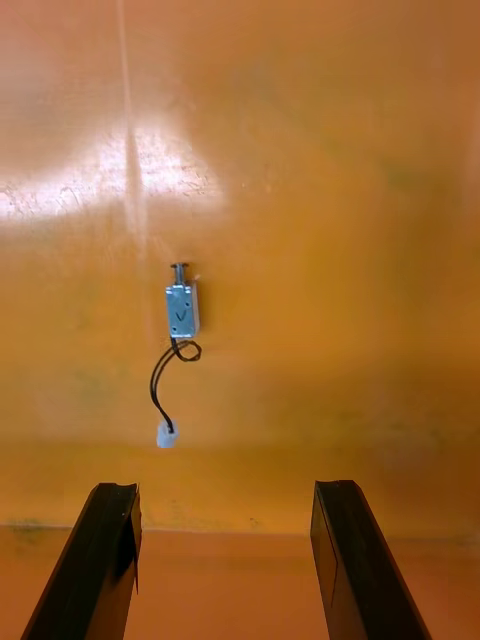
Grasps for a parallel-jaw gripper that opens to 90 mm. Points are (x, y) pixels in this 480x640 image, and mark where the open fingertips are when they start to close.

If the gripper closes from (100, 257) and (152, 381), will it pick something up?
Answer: No

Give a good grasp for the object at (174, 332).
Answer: [[144, 297], [227, 296]]

